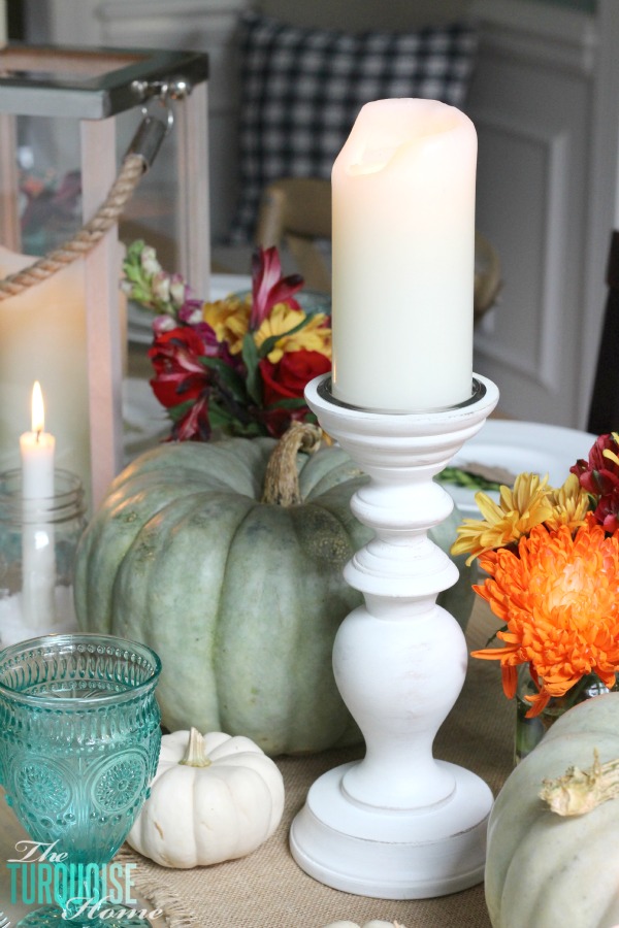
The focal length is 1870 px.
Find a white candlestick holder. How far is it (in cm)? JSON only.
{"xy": [397, 671], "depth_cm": 98.5}
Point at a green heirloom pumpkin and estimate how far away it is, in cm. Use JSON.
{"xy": [235, 584], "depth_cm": 108.1}
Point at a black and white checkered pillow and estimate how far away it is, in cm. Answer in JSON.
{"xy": [330, 94], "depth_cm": 348.2}
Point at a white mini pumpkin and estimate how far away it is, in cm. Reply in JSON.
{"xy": [207, 800], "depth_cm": 99.3}
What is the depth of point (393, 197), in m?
0.925
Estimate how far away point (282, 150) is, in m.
3.619
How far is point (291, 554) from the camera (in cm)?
108.6
